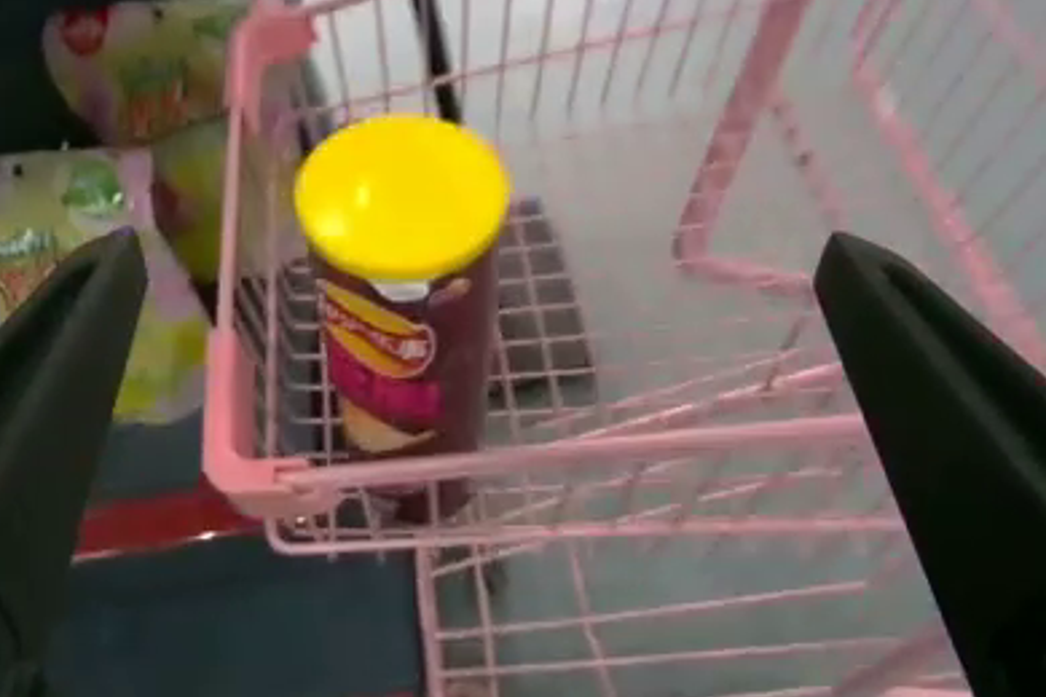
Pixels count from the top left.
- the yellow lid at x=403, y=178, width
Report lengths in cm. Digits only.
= 6.7
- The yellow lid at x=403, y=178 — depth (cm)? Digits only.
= 28.6
